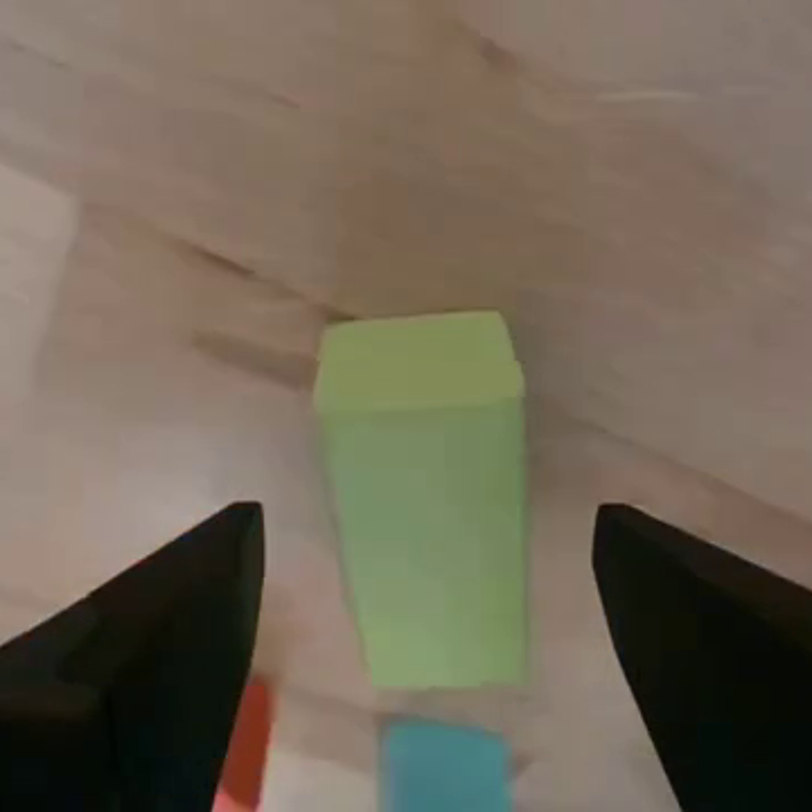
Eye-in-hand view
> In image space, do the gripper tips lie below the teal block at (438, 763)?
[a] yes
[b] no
[b]
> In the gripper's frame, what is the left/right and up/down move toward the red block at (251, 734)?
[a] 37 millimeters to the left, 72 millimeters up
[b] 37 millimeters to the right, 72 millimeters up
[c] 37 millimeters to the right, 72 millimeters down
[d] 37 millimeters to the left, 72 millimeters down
[d]
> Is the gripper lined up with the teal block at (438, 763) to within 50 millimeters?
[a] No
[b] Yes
[a]
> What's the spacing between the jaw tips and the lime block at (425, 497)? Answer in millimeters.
5 millimeters
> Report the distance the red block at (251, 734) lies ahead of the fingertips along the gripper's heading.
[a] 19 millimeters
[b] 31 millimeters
[b]
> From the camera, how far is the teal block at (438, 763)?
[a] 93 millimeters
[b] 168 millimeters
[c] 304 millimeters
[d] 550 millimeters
[b]
